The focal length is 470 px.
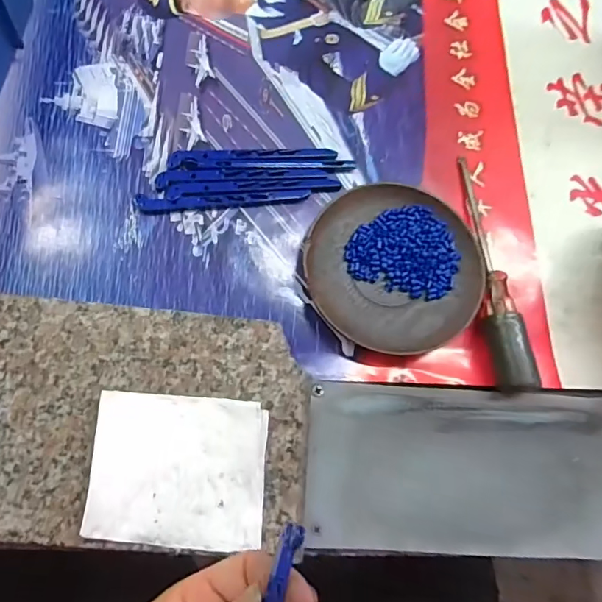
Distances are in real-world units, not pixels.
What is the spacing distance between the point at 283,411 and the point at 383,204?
159 millimetres

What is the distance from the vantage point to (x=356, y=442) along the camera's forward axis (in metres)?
0.30

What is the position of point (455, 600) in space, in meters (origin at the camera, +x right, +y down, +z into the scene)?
(0.127, 0.258, 0.448)

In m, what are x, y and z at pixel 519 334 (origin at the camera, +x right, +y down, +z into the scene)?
(0.130, 0.019, 0.317)

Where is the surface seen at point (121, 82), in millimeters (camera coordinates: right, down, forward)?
(-138, -166, 331)

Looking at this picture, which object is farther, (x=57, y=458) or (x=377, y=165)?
(x=377, y=165)

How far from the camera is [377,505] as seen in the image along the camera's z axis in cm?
29.1

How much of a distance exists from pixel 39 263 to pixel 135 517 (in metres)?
0.17

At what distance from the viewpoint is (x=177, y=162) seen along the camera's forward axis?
1.047 feet

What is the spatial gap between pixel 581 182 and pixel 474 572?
33.5 centimetres

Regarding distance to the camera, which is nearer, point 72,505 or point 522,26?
point 72,505

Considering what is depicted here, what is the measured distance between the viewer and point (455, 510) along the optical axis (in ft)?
0.98

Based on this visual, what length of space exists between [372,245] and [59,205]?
8.58 inches

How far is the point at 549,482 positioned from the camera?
1.027ft

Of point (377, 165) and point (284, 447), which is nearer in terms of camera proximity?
point (284, 447)

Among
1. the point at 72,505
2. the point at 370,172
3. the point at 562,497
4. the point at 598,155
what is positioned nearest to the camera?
the point at 72,505

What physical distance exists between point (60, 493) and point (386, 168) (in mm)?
302

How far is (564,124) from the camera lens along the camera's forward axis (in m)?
0.39

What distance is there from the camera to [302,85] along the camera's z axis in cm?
35.8

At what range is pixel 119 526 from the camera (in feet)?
0.80

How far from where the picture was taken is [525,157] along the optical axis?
37.9 cm

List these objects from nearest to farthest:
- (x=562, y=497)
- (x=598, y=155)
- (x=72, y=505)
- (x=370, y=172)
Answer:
1. (x=72, y=505)
2. (x=562, y=497)
3. (x=370, y=172)
4. (x=598, y=155)

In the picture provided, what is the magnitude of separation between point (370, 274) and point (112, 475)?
0.663 ft
